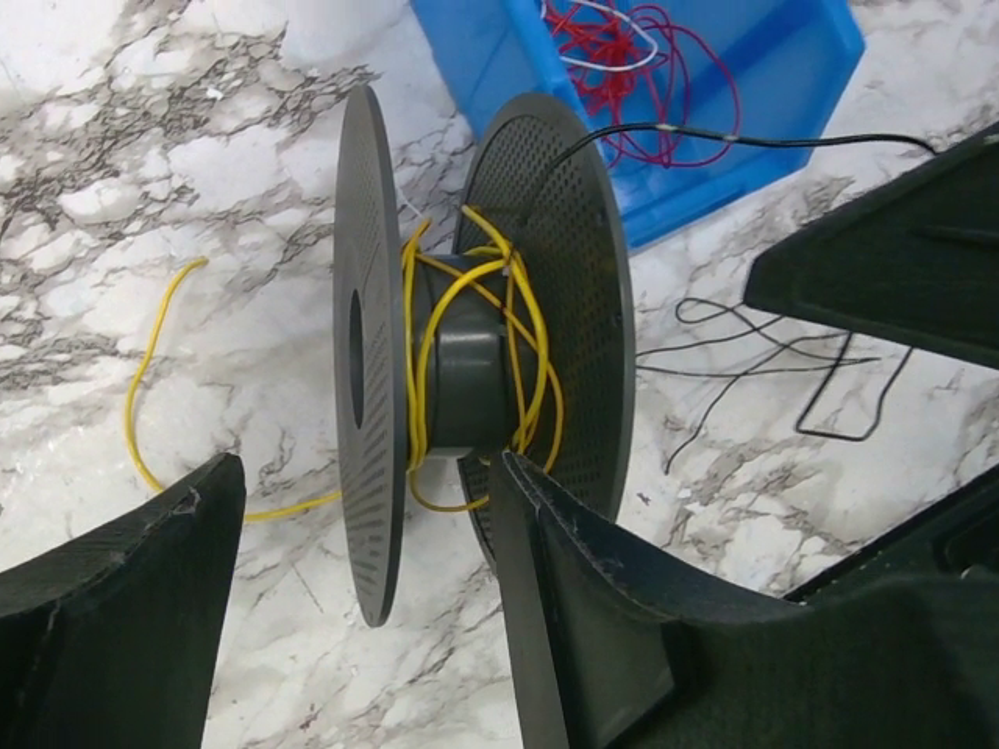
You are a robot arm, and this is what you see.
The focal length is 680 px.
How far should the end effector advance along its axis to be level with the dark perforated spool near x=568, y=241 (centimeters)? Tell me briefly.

Around 8.9 centimetres to go.

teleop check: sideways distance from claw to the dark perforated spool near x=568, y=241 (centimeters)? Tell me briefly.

Something like 6.0 centimetres to the right.

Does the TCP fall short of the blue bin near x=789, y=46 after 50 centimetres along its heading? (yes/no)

no

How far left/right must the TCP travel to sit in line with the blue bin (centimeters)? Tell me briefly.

For the blue bin: 19.7 centimetres to the right.

